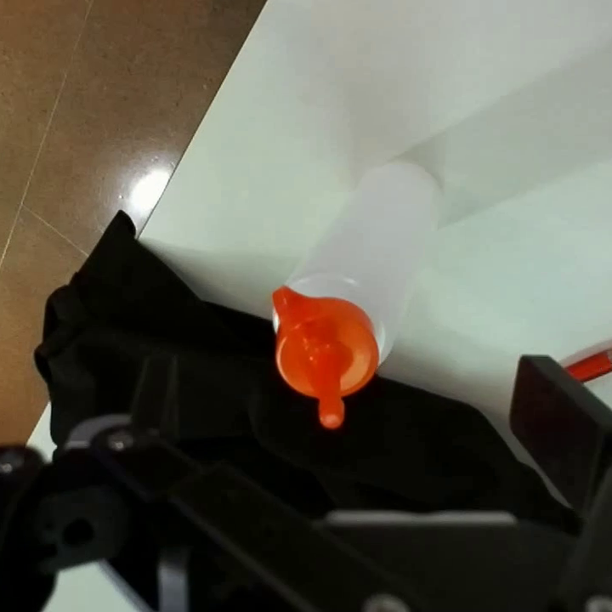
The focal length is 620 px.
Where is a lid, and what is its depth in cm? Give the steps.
Pixel: (330, 340)
Edge pixels: (275, 359), (377, 354)
Span in the image = √((377 - 275)² + (359 - 354)²) = 102 px
Real span ≈ 4.2 cm
Depth = focal length · real span / span in the image = 620 · 4.2 / 102 = 25.5 cm
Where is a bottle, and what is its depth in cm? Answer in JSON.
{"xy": [386, 235], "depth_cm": 30.5}
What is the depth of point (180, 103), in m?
1.266
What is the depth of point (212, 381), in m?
0.462
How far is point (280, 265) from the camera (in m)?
0.455
